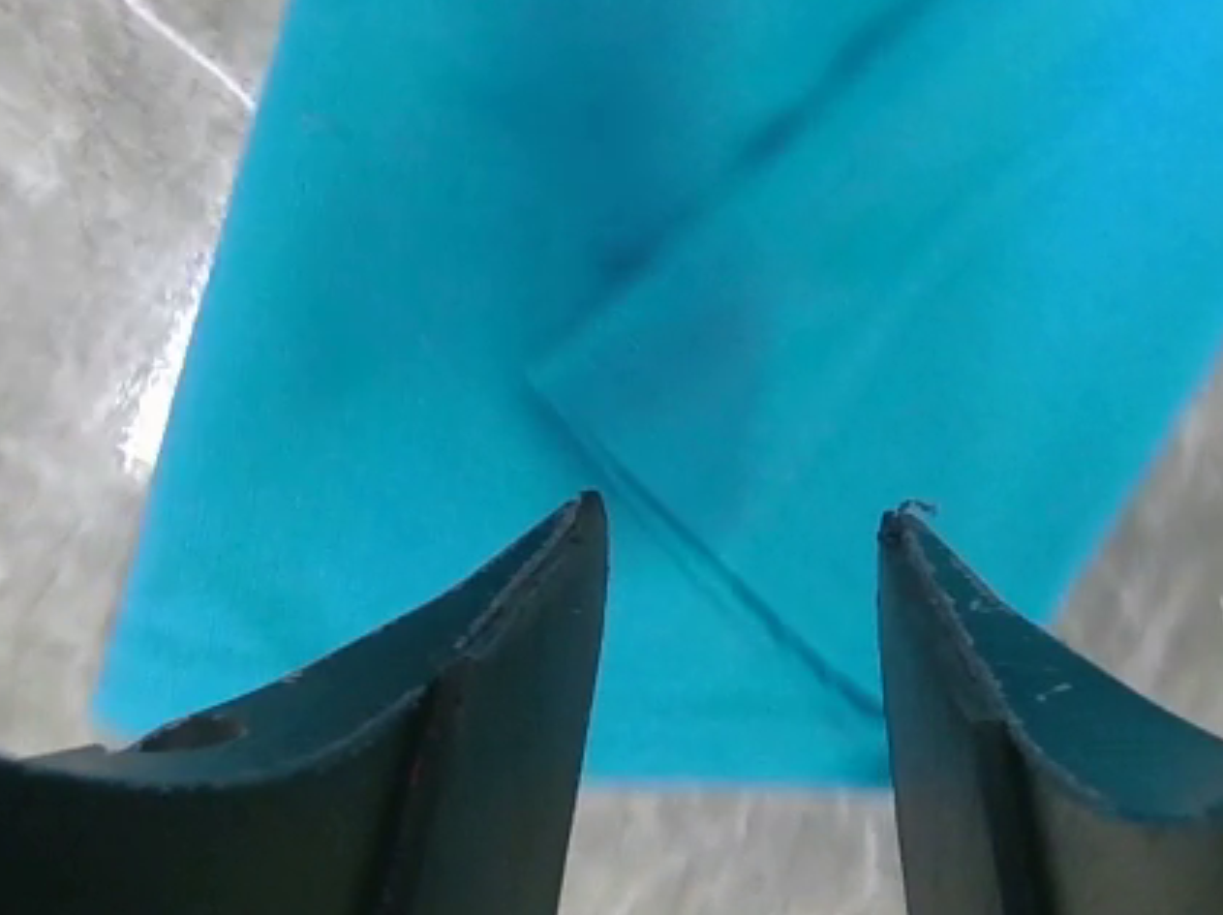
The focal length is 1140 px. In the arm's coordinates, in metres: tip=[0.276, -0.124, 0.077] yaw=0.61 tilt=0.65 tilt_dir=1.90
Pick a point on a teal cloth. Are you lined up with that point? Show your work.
Teal cloth: pixel (806, 103)
Where the gripper would land if it went straight down: (682, 402)
Gap right in the image ≈ 0.023 m
Gap up in the image ≈ 0.055 m
Image right, in the arm's axes = (cos(yaw), sin(yaw)) = (cos(0.61), sin(0.61)) = (0.820, 0.573)
Image up, in the arm's axes = (-sin(yaw), cos(yaw)) = (-0.573, 0.820)
Move = gap right × image right + gap up × image up = 0.023 × (0.820, 0.573) + 0.055 × (-0.573, 0.820) = (-0.013, 0.058) m
New position = tip + move = (0.276, -0.124) + (-0.013, 0.058) = (0.263, -0.066) m
Distance to move = √((-0.013)² + 0.058²) = 0.059 m
Lined up (within 0.02 m)? 0.059 ≥ 0.02, so no
